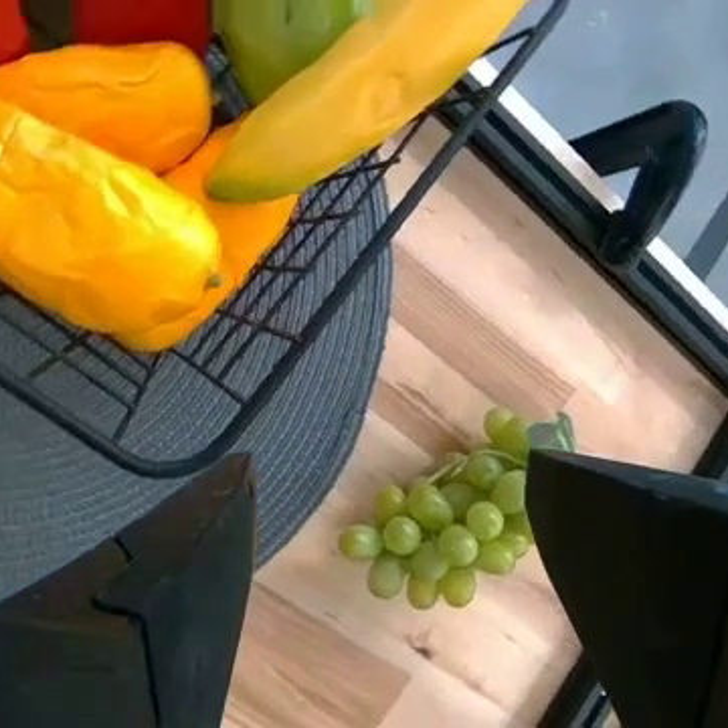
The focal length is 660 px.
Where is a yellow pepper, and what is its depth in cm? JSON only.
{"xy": [49, 211], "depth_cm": 20.4}
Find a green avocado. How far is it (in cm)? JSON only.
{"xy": [278, 31], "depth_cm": 24.6}
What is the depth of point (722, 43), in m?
1.439
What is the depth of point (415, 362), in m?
0.347
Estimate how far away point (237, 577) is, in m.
0.091
